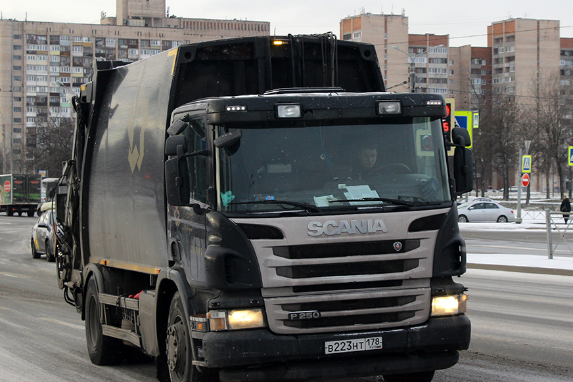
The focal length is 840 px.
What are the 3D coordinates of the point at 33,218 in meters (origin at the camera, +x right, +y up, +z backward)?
(-18.44, -1.99, -62.27)

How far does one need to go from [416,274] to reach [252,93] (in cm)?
263

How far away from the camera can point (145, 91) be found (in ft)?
27.1

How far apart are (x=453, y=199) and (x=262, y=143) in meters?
1.62

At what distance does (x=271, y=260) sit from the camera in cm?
624

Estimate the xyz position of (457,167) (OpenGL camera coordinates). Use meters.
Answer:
(1.43, 0.20, -6.99)

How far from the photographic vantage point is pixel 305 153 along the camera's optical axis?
654 centimetres

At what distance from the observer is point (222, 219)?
6.31 metres

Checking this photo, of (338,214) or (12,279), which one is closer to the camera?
(338,214)

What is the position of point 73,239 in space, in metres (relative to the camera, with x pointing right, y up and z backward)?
(-2.64, -0.60, -10.59)

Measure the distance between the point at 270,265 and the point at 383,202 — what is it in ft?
3.28

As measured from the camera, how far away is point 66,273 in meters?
11.1

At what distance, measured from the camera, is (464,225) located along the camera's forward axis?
44181 mm

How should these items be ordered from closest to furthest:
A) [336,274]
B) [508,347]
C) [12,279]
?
[336,274] < [508,347] < [12,279]

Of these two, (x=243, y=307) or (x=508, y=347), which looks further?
(x=508, y=347)

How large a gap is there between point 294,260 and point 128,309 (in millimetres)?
2733

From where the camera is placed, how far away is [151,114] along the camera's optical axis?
7.98m

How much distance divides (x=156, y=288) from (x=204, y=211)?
4.31 feet

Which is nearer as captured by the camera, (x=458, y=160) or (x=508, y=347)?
(x=458, y=160)

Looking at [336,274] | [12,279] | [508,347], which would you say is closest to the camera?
[336,274]

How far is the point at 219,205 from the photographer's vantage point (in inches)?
251

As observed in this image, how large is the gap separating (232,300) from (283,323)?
1.38 ft

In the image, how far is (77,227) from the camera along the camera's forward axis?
10.4 meters
